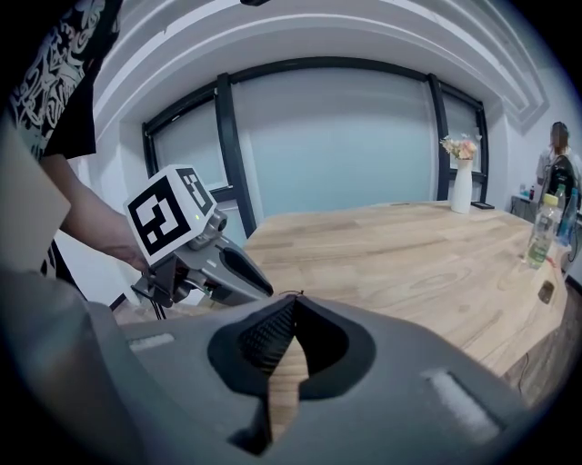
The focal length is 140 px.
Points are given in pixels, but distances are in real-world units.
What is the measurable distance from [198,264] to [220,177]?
1.111 metres

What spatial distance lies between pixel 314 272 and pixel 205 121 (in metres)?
1.313

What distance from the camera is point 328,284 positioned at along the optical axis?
8.94 inches

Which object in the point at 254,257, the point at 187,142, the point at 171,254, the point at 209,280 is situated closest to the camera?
the point at 171,254

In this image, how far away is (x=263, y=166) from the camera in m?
0.970

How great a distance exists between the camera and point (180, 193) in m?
0.089

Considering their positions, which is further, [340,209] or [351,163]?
[340,209]

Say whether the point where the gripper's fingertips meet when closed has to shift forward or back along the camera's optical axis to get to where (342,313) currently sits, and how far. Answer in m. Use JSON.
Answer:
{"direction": "back", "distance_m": 0.033}

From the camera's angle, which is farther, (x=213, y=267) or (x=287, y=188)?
(x=287, y=188)

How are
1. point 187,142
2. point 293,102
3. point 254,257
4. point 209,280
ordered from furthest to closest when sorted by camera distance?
point 187,142
point 293,102
point 254,257
point 209,280

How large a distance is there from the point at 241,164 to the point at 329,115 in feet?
2.406

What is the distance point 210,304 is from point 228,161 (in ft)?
3.102

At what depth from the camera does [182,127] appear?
822 mm

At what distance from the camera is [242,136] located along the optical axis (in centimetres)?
88.5

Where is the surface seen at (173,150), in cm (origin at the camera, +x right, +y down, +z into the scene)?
(-106.1, -70.6, 90.0)

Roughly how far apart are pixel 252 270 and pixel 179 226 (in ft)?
0.389

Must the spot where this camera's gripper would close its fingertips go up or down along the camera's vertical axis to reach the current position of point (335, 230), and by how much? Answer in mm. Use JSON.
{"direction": "up", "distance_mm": 50}

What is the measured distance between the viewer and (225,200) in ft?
3.314

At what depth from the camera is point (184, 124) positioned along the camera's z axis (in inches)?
32.04

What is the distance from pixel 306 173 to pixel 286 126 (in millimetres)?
370

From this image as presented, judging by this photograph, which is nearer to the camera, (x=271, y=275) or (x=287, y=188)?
(x=271, y=275)

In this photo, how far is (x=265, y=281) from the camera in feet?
0.613

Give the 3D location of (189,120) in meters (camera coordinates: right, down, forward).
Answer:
(-0.847, -0.903, 0.800)

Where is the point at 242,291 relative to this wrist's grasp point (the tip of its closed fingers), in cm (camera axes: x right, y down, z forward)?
(-4.7, 1.4, 3.1)

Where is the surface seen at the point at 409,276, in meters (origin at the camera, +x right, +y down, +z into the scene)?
(0.213, 0.086, 0.198)

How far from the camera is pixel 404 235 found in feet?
1.078

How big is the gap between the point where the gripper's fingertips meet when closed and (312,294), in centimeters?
12.5
